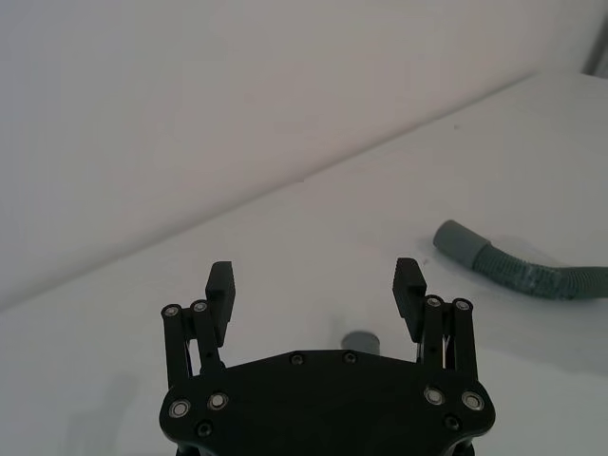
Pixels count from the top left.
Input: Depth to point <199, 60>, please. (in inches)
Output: About 12.0 in.
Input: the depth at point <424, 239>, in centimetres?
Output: About 34.6 cm.
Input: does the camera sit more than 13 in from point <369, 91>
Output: Yes.
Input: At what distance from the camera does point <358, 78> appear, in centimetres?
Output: About 44.1 cm.
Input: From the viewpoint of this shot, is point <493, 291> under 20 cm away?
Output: No.
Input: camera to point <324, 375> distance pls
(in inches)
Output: About 4.0 in.
